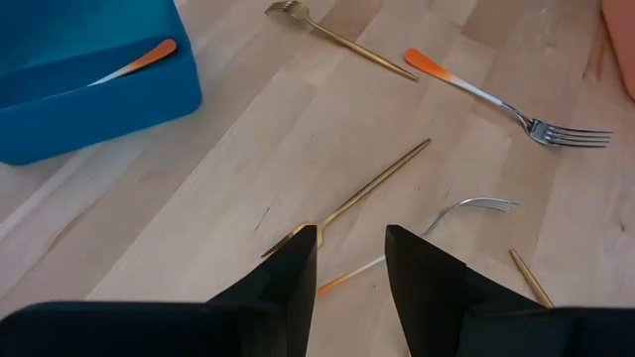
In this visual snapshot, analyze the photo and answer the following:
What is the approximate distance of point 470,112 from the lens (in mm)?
318

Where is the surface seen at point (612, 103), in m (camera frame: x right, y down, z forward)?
(0.308, -0.082, 0.335)

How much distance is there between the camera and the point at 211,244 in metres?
0.249

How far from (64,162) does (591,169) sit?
0.474 meters

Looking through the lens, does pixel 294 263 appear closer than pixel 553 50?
Yes

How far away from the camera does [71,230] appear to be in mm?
246

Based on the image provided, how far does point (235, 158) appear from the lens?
28.0 centimetres

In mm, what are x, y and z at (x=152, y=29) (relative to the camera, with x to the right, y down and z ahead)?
(-172, -156, 326)

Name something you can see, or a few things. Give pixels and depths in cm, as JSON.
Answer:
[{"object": "gold fork", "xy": [363, 189], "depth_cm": 27.4}]

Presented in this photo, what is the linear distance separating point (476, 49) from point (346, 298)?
0.997ft

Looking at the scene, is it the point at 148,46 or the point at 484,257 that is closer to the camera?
the point at 484,257

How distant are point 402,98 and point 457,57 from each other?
3.58 inches

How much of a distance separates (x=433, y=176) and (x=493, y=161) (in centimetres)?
6.3

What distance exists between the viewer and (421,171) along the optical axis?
0.287m

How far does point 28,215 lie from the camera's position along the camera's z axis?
0.248 metres

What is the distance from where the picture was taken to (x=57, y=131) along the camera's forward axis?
0.248 m

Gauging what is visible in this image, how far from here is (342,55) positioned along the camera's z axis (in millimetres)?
337

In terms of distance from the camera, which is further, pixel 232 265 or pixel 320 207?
pixel 320 207
